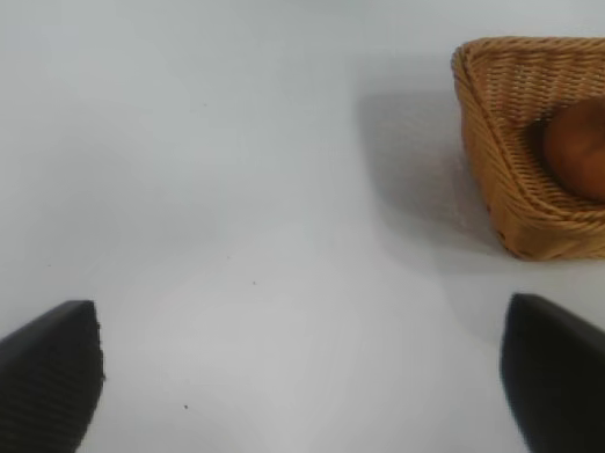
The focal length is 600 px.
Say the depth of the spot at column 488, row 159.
16.6 inches
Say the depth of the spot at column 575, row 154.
18.4 inches
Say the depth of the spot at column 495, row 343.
16.0 inches
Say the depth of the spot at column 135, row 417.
14.3 inches
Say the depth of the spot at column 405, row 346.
15.8 inches
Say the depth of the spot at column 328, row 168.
19.7 inches
